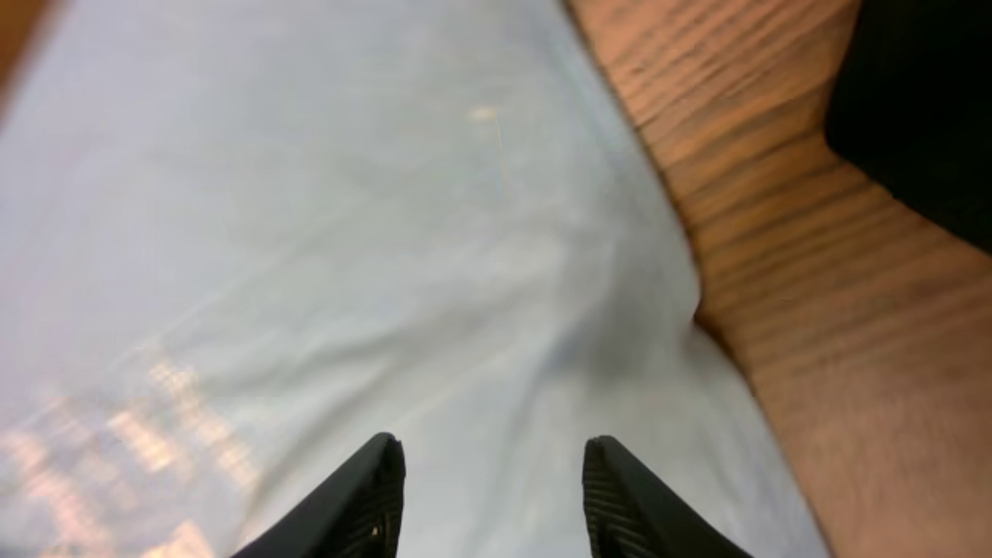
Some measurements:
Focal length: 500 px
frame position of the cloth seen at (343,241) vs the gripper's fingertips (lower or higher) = higher
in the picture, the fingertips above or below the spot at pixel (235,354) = below
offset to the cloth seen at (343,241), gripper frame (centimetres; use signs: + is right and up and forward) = [-6.0, 0.1, 11.7]
